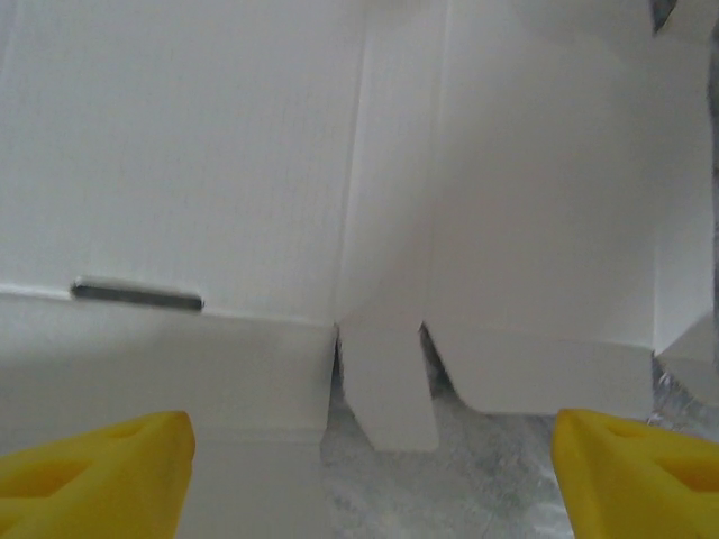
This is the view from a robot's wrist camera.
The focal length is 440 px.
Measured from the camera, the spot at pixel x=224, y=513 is 15.4 centimetres away.
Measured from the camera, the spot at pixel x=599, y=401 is 22.3 centimetres away.
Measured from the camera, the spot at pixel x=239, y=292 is 16.4 centimetres away.
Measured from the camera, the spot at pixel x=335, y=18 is 19.1 centimetres away.
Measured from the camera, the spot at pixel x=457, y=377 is 19.4 centimetres away.
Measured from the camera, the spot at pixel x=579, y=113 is 24.0 centimetres away.
